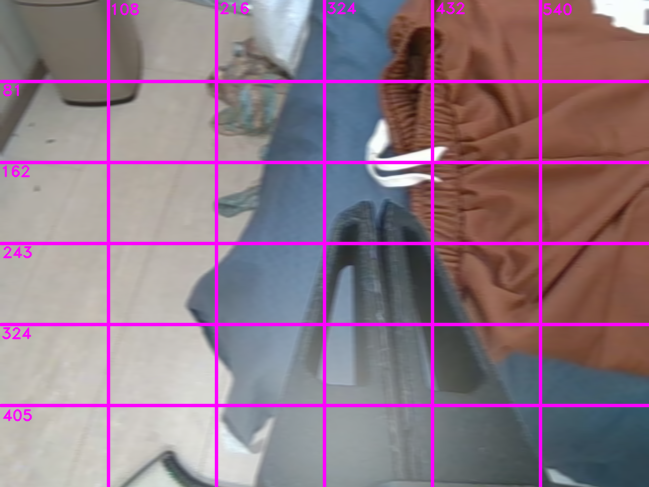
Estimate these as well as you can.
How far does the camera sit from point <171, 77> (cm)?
124.6 cm
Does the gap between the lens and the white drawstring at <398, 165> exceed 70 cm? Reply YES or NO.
NO
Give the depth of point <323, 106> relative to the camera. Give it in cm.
49.9 cm
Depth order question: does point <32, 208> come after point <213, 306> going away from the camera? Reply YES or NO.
YES
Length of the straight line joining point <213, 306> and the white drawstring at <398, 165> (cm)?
22.1 cm
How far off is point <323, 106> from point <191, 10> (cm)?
101.1 cm
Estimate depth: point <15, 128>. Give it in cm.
116.2 cm
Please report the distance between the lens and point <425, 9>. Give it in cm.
47.4 cm
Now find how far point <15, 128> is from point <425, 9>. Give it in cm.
102.5 cm
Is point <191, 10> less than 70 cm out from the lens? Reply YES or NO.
NO
